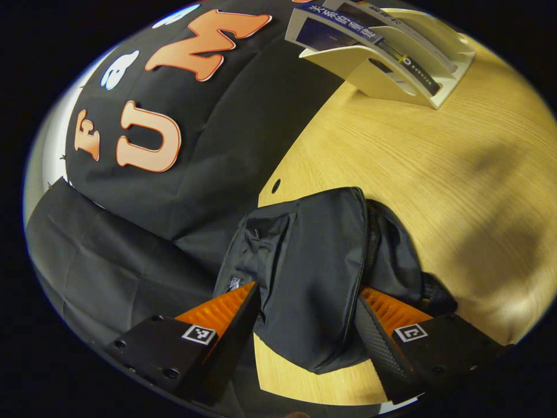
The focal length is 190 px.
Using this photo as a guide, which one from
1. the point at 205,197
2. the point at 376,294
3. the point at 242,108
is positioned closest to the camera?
the point at 376,294

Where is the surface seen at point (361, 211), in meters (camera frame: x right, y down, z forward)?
(0.079, 0.002, 0.163)

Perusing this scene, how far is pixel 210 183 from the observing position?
0.740 meters

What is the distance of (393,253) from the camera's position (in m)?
0.134

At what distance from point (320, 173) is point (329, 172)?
34mm

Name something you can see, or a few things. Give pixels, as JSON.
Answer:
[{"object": "black schoolbag", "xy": [312, 273]}]

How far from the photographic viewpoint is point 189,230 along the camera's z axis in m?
0.883

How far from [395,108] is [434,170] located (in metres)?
0.174

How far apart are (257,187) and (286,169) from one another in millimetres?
207

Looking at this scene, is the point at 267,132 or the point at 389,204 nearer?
the point at 389,204

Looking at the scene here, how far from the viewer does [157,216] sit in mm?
800

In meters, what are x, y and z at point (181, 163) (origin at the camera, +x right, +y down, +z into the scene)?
(-0.393, -0.207, 0.657)

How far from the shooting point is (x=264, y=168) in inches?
28.72

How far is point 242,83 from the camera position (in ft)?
1.543

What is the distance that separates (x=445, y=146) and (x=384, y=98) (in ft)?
0.674

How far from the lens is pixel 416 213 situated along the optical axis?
0.162 m

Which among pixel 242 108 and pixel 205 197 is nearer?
pixel 242 108

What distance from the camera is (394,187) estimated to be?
8.00 inches
